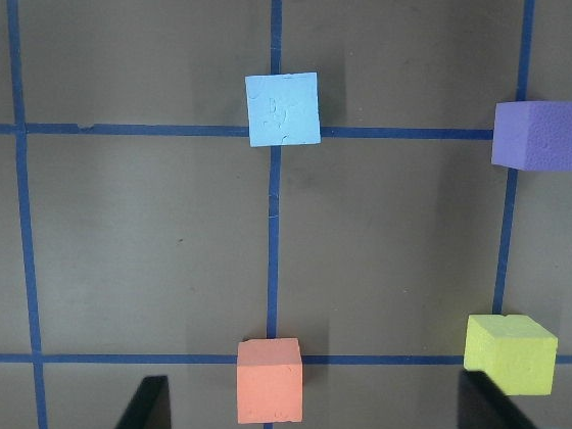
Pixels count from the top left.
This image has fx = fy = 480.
the spot at pixel 37,202 to the orange block at 271,379 straight line = 28.5 centimetres
the spot at pixel 153,251 distance from the spot at pixel 230,311 = 9.9 centimetres
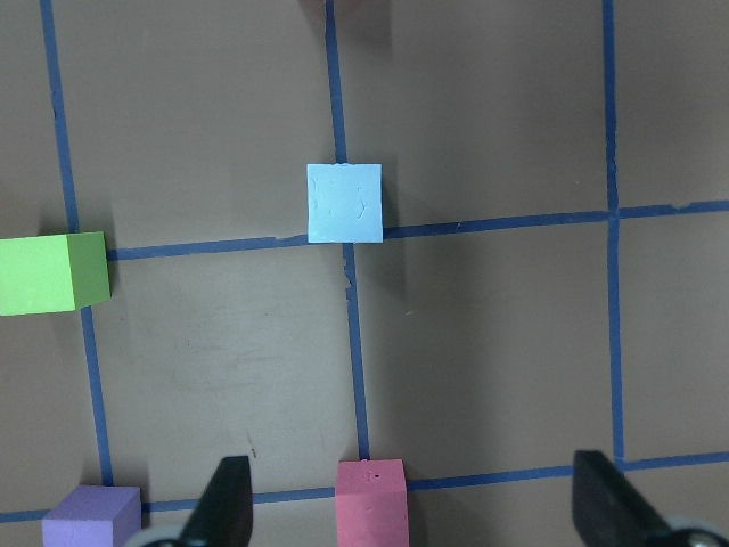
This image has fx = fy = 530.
the pink cube at 371,501 to the spot at pixel 30,148 straight line = 42.3 centimetres
the spot at pixel 70,481 distance from the spot at pixel 165,397 = 12.3 centimetres
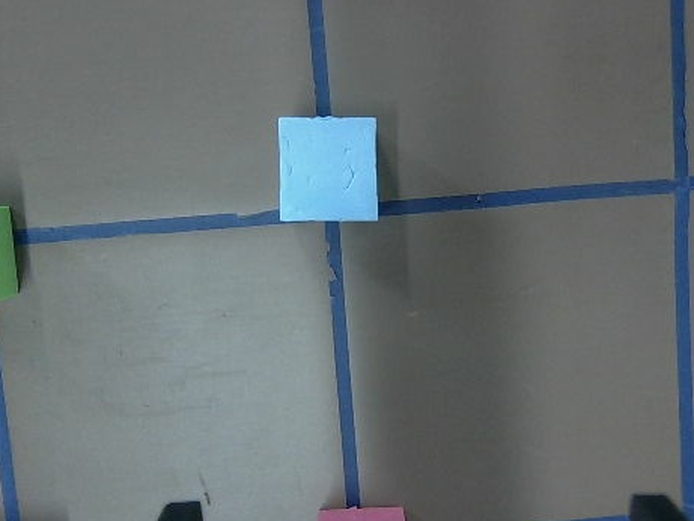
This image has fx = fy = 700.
the spot at pixel 26,137 to the spot at pixel 71,268 straight line = 9.2 centimetres
the spot at pixel 322,53 distance from the spot at pixel 488,210 = 15.3 centimetres
